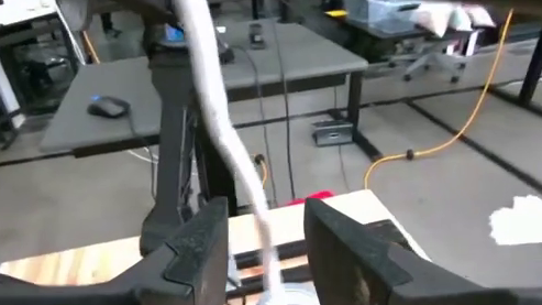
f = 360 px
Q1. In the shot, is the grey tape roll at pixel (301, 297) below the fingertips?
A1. Yes

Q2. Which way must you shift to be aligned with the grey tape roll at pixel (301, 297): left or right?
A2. Right!

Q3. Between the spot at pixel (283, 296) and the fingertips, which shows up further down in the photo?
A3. The spot at pixel (283, 296)

